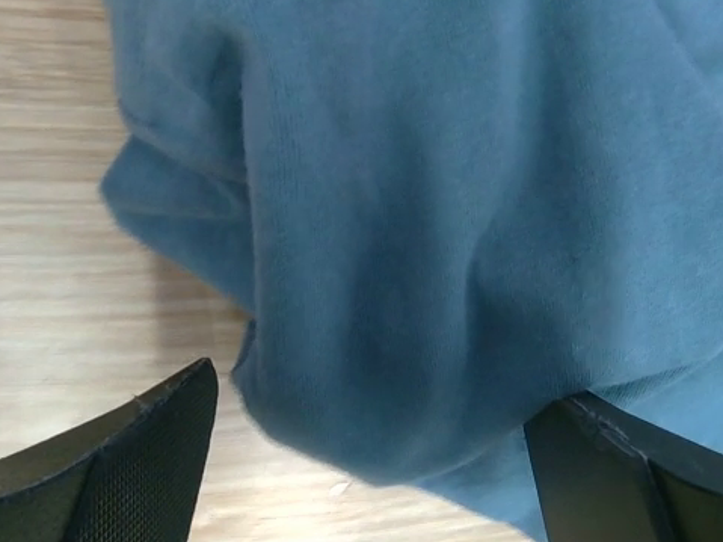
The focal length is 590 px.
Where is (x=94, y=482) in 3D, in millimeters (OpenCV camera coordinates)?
(-38, 30, 83)

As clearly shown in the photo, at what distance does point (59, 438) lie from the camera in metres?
0.096

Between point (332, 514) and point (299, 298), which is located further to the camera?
point (332, 514)

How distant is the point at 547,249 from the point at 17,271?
12.2 centimetres

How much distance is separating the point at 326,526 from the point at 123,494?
101 mm

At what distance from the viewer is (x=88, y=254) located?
0.145 meters

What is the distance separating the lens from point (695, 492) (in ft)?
0.218

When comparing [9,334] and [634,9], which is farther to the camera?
[9,334]

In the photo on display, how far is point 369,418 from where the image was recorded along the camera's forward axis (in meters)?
0.119

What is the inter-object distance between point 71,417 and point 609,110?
14.7cm

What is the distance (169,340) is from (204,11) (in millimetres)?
86

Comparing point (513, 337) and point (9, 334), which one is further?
point (9, 334)

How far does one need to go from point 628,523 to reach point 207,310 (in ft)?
0.360

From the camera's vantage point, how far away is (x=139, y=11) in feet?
0.344

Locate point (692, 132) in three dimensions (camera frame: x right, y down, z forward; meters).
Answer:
(0.065, -0.027, 0.115)

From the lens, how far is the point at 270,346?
0.113 meters

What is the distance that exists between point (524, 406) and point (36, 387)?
0.394 ft

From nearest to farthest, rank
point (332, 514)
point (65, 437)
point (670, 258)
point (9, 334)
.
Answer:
point (65, 437)
point (670, 258)
point (9, 334)
point (332, 514)

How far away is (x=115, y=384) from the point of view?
15.5cm

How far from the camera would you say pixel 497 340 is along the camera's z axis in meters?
0.122

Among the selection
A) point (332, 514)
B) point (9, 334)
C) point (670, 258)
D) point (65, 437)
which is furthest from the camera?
point (332, 514)

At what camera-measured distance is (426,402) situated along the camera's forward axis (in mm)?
120

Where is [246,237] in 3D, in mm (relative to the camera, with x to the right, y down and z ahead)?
(-25, -7, 131)
